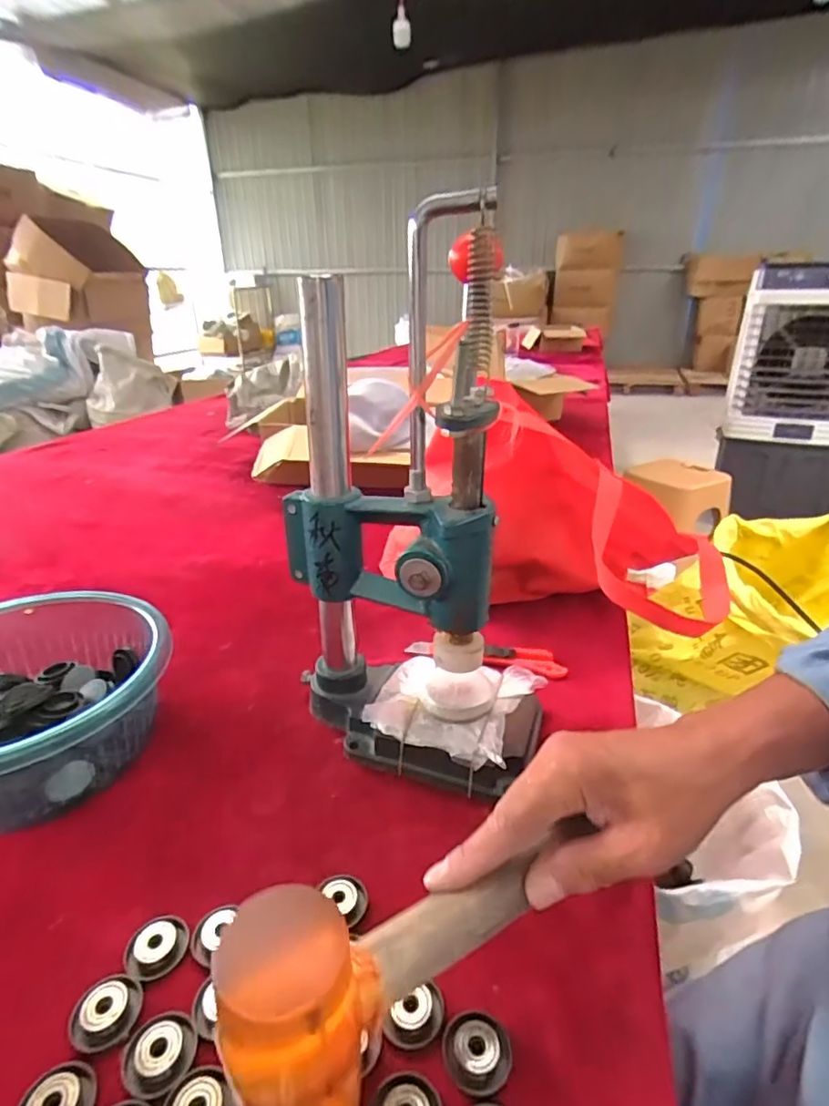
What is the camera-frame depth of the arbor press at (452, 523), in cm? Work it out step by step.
Edge pixels: (432, 193), (487, 799)
Real span across the line of sight ≈ 44.2 cm
Span in the image = √((487 - 432)² + (799 - 193)²) = 608 px
Focal length ≈ 560 px
Depth = focal length · real span / span in the image = 560 · 44.2 / 608 = 40.7 cm
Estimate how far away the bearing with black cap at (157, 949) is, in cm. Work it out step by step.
Edge pixels: (157, 918), (157, 980)
Real span across the line of sight ≈ 3.5 cm
Span in the image = 980 - 918 = 62 px
Depth = focal length · real span / span in the image = 560 · 3.5 / 62 = 31.6 cm
